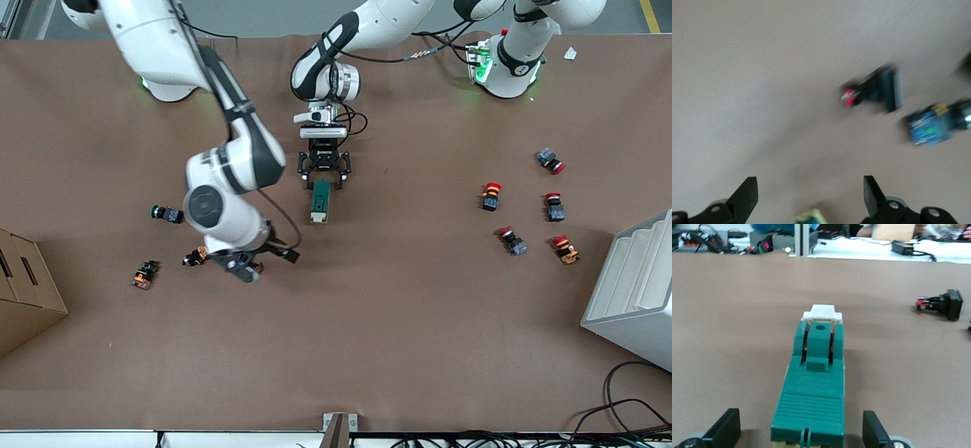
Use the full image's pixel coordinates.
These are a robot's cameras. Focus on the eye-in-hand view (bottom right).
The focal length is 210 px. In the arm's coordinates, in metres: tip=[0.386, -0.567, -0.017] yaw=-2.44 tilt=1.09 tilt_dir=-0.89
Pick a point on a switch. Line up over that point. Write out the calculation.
Switch: pixel (815, 389)
Where the gripper would land: (800, 421)
Gap right in the image ≈ 0.011 m
Gap up in the image ≈ -0.003 m
Image right, in the arm's axes = (cos(yaw), sin(yaw)) = (cos(-2.44), sin(-2.44)) = (-0.764, -0.645)
Image up, in the arm's axes = (-sin(yaw), cos(yaw)) = (0.645, -0.764)
Move = gap right · image right + gap up · image up = 0.011 · (-0.764, -0.645) + (-0.003) · (0.645, -0.764) = (-0.010, -0.005) m
Goal = tip + move = (0.386, -0.567) + (-0.010, -0.005) = (0.376, -0.572) m
Distance to move = √((-0.010)² + (-0.005)²) = 0.011 m
Lined up before moving (within 0.02 m)? 0.011 < 0.02, so yes
